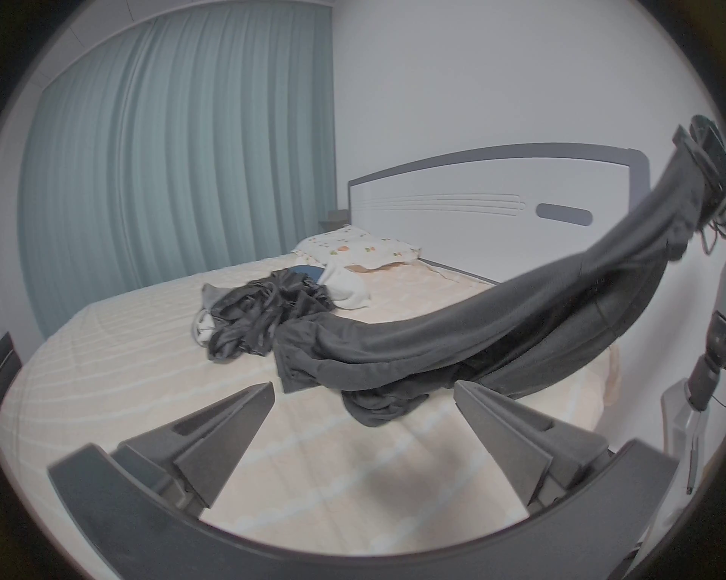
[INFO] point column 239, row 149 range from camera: 1091 millimeters.
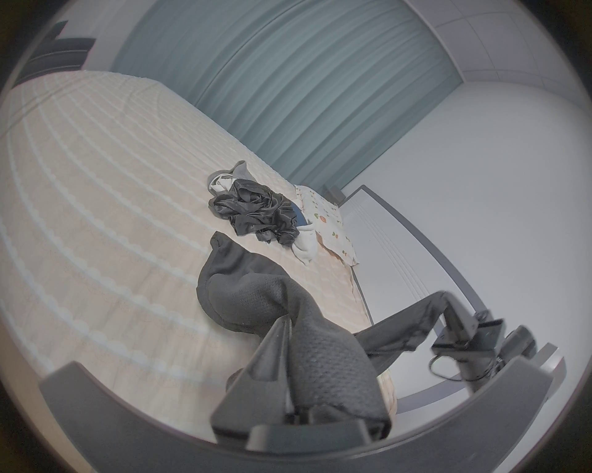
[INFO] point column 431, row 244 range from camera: 613 millimeters.
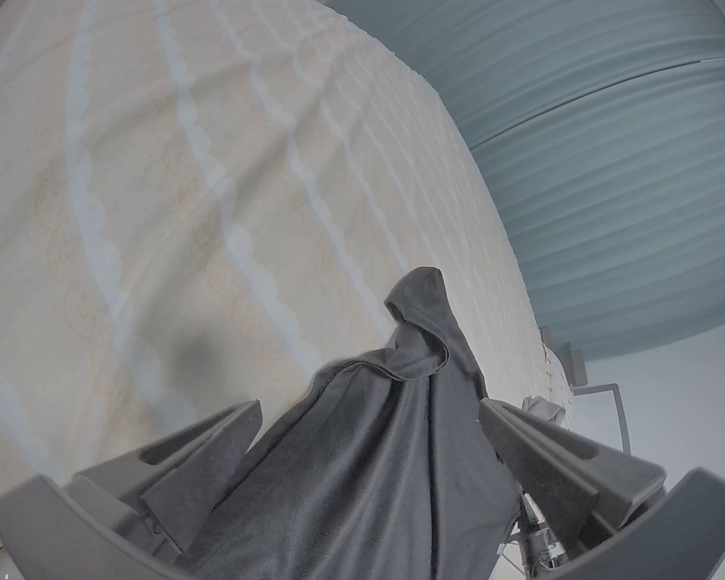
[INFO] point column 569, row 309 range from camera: 1292 millimeters.
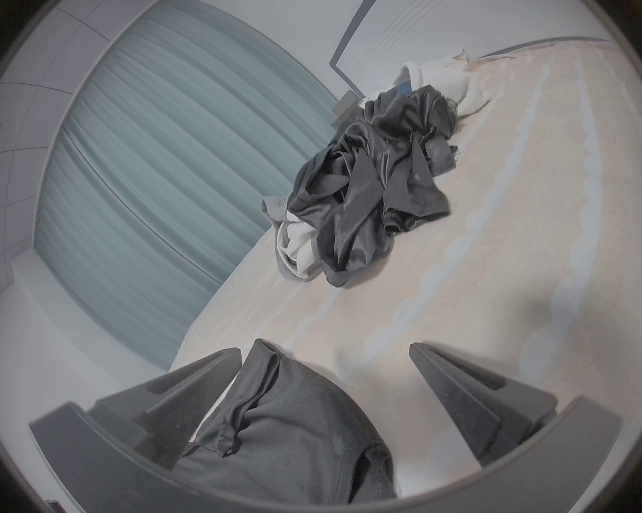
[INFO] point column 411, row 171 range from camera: 180 millimeters.
